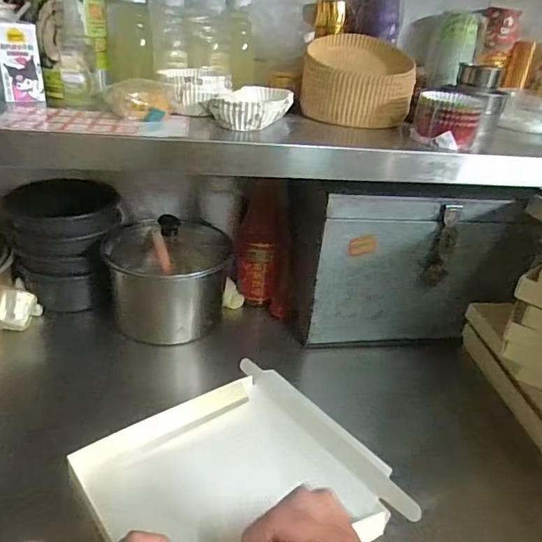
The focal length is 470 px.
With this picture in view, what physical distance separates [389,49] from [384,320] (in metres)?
0.39

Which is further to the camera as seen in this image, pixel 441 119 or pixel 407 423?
pixel 407 423

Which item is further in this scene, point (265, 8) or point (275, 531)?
point (265, 8)

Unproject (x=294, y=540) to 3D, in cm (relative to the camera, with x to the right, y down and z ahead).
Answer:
(1.7, 19.3, 33.8)

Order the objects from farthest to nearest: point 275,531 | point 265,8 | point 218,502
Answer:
point 265,8
point 218,502
point 275,531

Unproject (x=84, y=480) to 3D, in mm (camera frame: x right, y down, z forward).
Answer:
(-185, 208, 467)

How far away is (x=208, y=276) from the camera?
0.70m

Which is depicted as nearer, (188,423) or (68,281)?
(188,423)

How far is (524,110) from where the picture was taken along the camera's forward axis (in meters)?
0.72

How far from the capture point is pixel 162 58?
2.036ft

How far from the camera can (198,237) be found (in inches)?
30.25

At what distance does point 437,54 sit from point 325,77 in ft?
0.81

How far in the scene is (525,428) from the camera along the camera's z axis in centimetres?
61.0

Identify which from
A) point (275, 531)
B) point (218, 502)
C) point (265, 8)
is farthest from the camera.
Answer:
point (265, 8)

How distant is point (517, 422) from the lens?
24.56 inches

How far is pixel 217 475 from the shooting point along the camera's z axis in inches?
20.17

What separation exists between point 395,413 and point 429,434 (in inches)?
2.67

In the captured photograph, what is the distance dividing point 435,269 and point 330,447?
29.7 centimetres

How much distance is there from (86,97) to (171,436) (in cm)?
44.1

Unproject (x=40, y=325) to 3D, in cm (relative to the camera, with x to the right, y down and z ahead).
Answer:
(-35.1, 8.2, 71.8)

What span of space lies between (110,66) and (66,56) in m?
0.07

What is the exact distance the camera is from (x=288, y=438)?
21.78 inches

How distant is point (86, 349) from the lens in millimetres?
735
